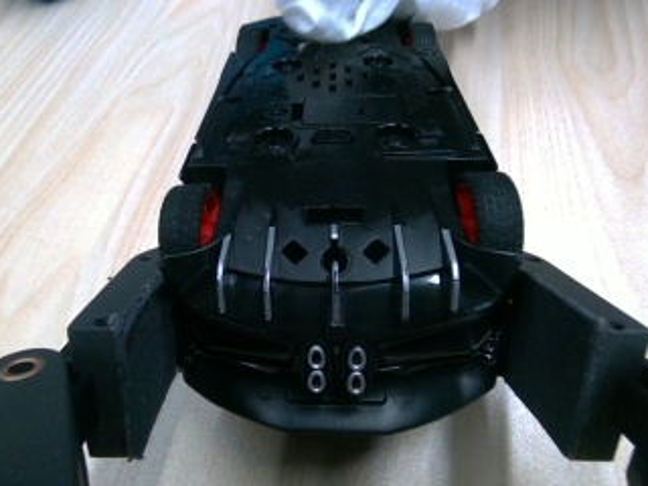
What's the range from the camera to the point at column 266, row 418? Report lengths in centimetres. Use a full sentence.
From the lens, the point at column 266, row 418 is about 7.2 cm away.

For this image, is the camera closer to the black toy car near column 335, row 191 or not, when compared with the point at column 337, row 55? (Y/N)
Y

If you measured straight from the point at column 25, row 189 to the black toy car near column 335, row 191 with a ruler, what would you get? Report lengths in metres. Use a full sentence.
The black toy car near column 335, row 191 lies at a distance from the point at column 25, row 189 of about 0.139 m.

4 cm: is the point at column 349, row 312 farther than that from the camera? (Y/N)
Y

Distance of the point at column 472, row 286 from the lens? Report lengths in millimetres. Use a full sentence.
From where the picture was taken, the point at column 472, row 286 is about 71 mm away.

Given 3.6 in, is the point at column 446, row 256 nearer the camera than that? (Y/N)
Y

